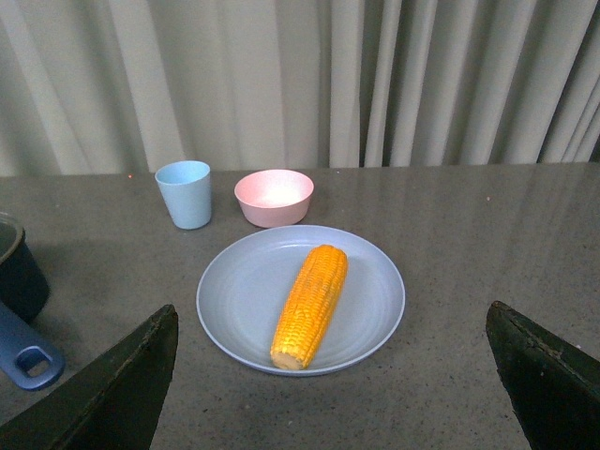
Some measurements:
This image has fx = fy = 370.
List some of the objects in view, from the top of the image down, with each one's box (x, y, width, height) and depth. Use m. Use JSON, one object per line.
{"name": "light blue cup", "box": [155, 160, 56, 70], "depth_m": 0.497}
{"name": "pink bowl", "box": [234, 170, 80, 58], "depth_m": 0.598}
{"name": "black pan with blue handle", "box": [0, 213, 65, 178], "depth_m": 0.263}
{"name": "light blue plate", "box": [197, 225, 208, 152], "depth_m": 0.423}
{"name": "yellow corn cob", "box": [270, 245, 78, 125], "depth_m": 0.343}

